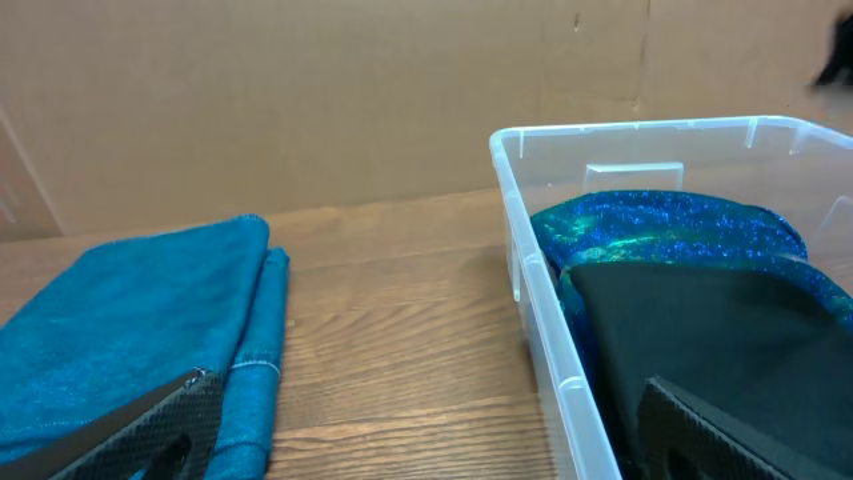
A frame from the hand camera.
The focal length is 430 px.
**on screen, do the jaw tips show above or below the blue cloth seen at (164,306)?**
below

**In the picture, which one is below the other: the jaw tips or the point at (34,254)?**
the jaw tips

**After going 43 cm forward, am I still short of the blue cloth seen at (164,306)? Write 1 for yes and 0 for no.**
0

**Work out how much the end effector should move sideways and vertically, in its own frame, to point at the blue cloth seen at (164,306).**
left by 21.2 cm, down by 12.6 cm

